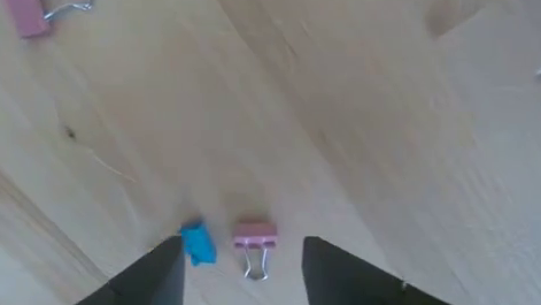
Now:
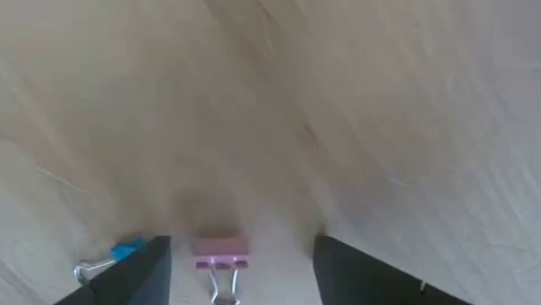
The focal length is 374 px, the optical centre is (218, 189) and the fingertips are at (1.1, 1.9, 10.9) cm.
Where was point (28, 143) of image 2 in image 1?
[103, 149]
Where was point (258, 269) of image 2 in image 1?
[283, 248]
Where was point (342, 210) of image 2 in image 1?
[350, 197]
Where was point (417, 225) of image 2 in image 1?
[409, 211]
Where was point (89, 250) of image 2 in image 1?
[148, 235]
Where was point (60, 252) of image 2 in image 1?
[123, 237]
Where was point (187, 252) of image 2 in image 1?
[227, 235]
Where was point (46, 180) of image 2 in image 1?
[115, 178]
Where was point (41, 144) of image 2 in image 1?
[113, 149]
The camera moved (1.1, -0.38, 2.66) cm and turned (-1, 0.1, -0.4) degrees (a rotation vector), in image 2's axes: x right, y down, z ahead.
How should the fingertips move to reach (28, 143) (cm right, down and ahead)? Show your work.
In image 1: (103, 149)
Lens distortion: small
Without the rotation = (103, 149) rotated by (1, -0.1, 0.4) degrees = (102, 142)
Shift in x = 102 - 28 = 74 px
Pixels from centre = 102 - 218 = -116 px
Depth = (focal length * move right - pixels from centre * move ahead) / shift = (374 * 1.1 - (-116) * 2.66) / 74 = (411.4 - (-308.56)) / 74 = 719.96 / 74 = 9.7 cm
Right of the camera = (x - centre x) * depth / focal length = (28 - 218) * 9.7 / 374 = -4.9 cm
Down from the camera = (y - centre y) * depth / focal length = (143 - 189) * 9.7 / 374 = -1.2 cm
From the fingertips = (right, down, depth) - fingertips = (-4.9, -1.2, 9.7) - (1.1, 1.9, 10.9) = (-6.0, -3.1, -1.2) cm
Would closing now pinch that exact spot? no
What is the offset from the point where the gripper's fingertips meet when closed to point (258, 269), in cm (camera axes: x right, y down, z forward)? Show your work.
In image 1: (283, 248)
Lens distortion: small
Without the rotation = (283, 248) rotated by (1, -0.1, 0.4) degrees = (282, 242)
Shift in y = 242 - 269 = -27 px
Pixels from centre = 242 - 189 = 53 px
Depth = (focal length * move down - pixels from centre * move ahead) / shift = (374 * (-0.38) - 53 * 2.66) / (-27) = (-142.12 - 140.98) / (-27) = -283.1 / (-27) = 10.5 cm
Right of the camera = (x - centre x) * depth / focal length = (258 - 218) * 10.5 / 374 = 1.1 cm
Down from the camera = (y - centre y) * depth / focal length = (269 - 189) * 10.5 / 374 = 2.2 cm
From the fingertips = (right, down, depth) - fingertips = (1.1, 2.2, 10.5) - (1.1, 1.9, 10.9) = (0.0, 0.3, -0.4) cm
Would closing now pinch that exact spot? yes
